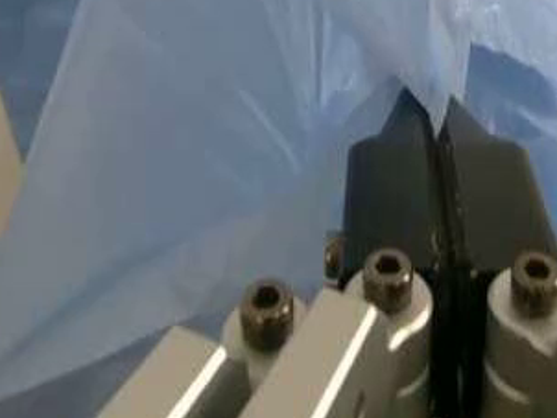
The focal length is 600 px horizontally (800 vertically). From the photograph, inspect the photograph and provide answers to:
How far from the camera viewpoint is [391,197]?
106 mm

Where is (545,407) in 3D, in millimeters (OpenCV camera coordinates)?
(38, 21, 82)

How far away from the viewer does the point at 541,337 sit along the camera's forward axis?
0.263 feet

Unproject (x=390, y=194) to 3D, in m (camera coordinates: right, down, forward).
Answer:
(0.020, -0.002, 0.107)

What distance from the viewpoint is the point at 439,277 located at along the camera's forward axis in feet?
0.308

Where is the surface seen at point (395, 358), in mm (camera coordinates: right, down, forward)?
(17, 16, 86)

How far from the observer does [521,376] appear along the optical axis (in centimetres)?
8.3

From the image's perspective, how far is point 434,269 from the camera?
0.307 feet

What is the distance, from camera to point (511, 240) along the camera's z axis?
94 millimetres

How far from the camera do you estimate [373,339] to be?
7.9 cm

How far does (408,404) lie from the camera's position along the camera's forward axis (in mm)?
89

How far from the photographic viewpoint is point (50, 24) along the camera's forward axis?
342 millimetres
